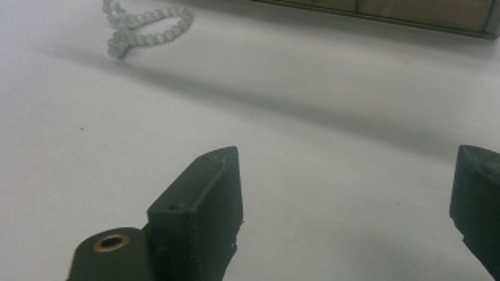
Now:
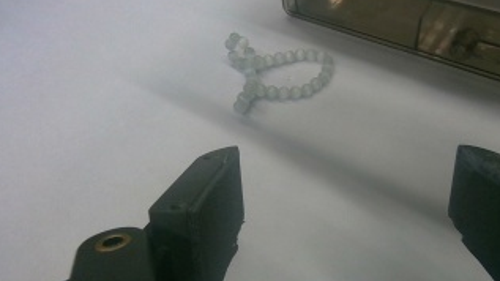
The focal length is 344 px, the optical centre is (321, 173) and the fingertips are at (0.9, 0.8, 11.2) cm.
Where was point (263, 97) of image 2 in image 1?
[135, 45]
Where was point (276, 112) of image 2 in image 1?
[146, 54]
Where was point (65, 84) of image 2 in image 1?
out of view
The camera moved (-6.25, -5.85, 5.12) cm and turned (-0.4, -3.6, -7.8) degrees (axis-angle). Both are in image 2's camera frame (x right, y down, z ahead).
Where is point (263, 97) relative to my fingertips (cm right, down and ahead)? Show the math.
Same point in image 1: (135, 45)
Lens distortion: small
Corrected for the turn = (135, 45) rotated by (0.4, 3.6, 7.8) degrees = (180, 24)
Shift in x = 180 − 263 = -83 px
Pixels from centre = 180 − 321 = -141 px
Depth = (focal length × move right − pixels from centre × move ahead) ÷ shift = (344 × (-6.25) − (-141) × 5.12) ÷ (-83) = (-2150 − (-721.92)) ÷ (-83) = -1428.08 ÷ (-83) = 17.2 cm
Right of the camera = (x − centre x) × depth ÷ focal length = (263 − 321) × 17.2 ÷ 344 = -2.9 cm
Down from the camera = (y − centre y) × depth ÷ focal length = (97 − 173) × 17.2 ÷ 344 = -3.8 cm
From the fingertips = (right, down, depth) − fingertips = (-2.9, -3.8, 17.2) − (0.9, 0.8, 11.2) = (-3.8, -4.6, 6.0) cm
Would closing now pinch that exact spot? no
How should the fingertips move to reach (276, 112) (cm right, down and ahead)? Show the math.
Same point in image 1: (146, 54)
Lens distortion: small
Corrected for the turn = (146, 54) rotated by (0.4, 3.6, 7.8) degrees = (189, 34)
Shift in x = 189 − 276 = -87 px
Pixels from centre = 189 − 321 = -132 px
Depth = (focal length × move right − pixels from centre × move ahead) ÷ shift = (344 × (-6.25) − (-132) × 5.12) ÷ (-87) = (-2150 − (-675.84)) ÷ (-87) = -1474.16 ÷ (-87) = 16.9 cm
Right of the camera = (x − centre x) × depth ÷ focal length = (276 − 321) × 16.9 ÷ 344 = -2.2 cm
Down from the camera = (y − centre y) × depth ÷ focal length = (112 − 173) × 16.9 ÷ 344 = -3.0 cm
From the fingertips = (right, down, depth) − fingertips = (-2.2, -3.0, 16.9) − (0.9, 0.8, 11.2) = (-3.1, -3.8, 5.7) cm
Would closing now pinch that exact spot? no
